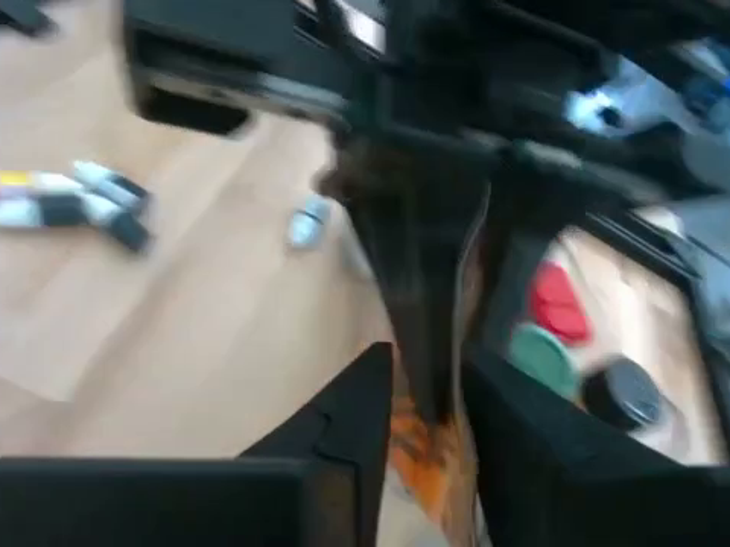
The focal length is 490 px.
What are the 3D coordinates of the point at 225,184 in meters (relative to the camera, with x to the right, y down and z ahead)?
(-0.106, -0.068, 0.384)

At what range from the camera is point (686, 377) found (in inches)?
19.96

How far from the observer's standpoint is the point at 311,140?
45.8 centimetres

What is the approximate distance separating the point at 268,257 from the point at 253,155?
10.3 cm

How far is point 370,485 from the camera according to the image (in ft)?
0.26

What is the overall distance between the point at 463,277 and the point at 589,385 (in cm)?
19.7

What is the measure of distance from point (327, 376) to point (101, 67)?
30.3 centimetres

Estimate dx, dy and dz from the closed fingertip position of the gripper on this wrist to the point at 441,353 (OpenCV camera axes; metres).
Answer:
(0.005, 0.002, 0.023)

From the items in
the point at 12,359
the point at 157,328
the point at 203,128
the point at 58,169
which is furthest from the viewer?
the point at 58,169

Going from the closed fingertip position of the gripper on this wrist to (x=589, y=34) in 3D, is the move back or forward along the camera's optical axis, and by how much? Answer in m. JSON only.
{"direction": "forward", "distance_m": 0.019}

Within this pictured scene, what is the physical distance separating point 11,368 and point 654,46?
30.4cm

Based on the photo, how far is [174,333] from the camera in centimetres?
29.9

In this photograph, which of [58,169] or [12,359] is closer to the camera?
[12,359]

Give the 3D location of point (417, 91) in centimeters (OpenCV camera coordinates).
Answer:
(1.3, -4.4, 11.9)

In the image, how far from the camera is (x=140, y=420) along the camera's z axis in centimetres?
26.4

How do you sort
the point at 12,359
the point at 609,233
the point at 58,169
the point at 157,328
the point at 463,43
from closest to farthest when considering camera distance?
the point at 463,43 < the point at 12,359 < the point at 157,328 < the point at 58,169 < the point at 609,233

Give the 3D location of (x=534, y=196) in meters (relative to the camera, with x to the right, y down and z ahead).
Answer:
(0.046, -0.021, 0.133)

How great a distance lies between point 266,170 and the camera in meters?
0.41

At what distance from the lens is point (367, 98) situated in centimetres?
12.2

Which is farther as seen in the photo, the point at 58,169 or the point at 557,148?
the point at 58,169

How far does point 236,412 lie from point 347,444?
0.798 feet

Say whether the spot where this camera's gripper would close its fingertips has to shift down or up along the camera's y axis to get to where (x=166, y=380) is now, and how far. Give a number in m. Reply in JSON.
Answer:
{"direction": "down", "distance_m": 0.041}

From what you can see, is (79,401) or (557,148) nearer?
(557,148)

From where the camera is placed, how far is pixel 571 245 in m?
0.55

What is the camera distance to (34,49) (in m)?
0.38

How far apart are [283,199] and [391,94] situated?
0.29 meters

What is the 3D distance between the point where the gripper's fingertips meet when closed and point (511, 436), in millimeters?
35
